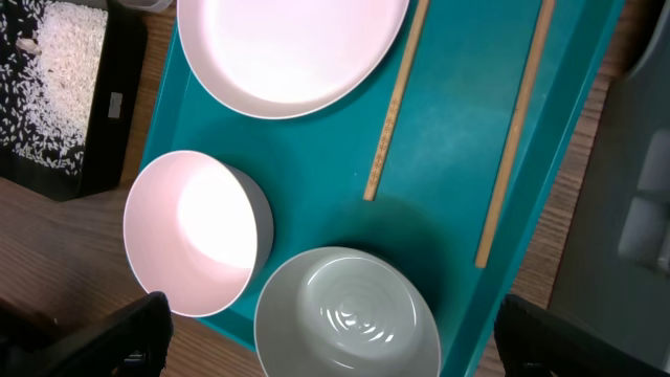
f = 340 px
Q: Can you measure the spot at pixel <168, 130> to the bowl seen at <345, 314> (inches)?
A: 9 inches
Q: Can you measure the spot at pixel <267, 307> to the spot at pixel <639, 120> (inches)?
A: 9 inches
Q: Can you measure the spot at pixel <236, 360> to the spot at pixel <528, 105> (inches)?
A: 12 inches
Q: Can you measure the spot at pixel <505, 150> to the spot at pixel <249, 194> (inches)?
A: 7 inches
Q: Which of these two is further from the camera: the spot at pixel <168, 130>, the bowl seen at <345, 314>?
A: The spot at pixel <168, 130>
Q: distance camera the spot at pixel <249, 194>
Answer in inches.
A: 9 inches
Q: Distance of the spot at pixel <236, 360> from the lens (inches)?
A: 12 inches
